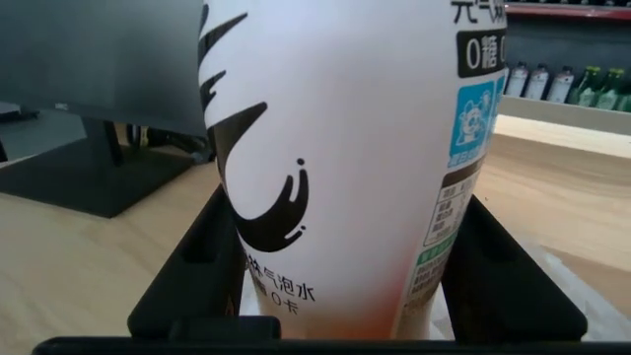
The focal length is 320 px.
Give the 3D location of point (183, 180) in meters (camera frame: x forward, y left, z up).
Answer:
(0.492, 0.200, -0.003)

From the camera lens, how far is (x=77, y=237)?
361 millimetres

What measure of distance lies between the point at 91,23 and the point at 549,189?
0.573 m

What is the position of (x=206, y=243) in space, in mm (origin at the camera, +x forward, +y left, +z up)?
(90, 30, -18)

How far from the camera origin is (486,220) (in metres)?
0.093

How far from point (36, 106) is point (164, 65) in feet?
0.720

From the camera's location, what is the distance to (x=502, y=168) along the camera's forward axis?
399 millimetres

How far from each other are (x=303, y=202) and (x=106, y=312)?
0.300 metres

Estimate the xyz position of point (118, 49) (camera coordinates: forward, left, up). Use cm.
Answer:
(37.9, 23.2, 15.3)

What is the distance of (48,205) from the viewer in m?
0.409

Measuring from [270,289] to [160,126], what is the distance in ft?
1.245

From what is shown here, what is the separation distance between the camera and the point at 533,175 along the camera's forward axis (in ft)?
1.271

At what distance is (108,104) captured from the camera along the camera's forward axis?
41.7cm

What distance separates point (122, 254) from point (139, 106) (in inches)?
7.21

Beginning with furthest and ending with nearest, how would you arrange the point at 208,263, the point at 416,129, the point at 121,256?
the point at 121,256 → the point at 208,263 → the point at 416,129

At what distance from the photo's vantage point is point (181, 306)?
70 millimetres

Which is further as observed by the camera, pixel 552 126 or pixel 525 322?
pixel 552 126

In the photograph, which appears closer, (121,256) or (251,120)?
(251,120)

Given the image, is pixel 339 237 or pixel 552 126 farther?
pixel 552 126

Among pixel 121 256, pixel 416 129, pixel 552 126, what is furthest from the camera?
pixel 121 256

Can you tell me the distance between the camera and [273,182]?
0.065 meters

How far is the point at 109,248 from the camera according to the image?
0.350 metres

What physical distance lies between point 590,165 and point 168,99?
49.2cm
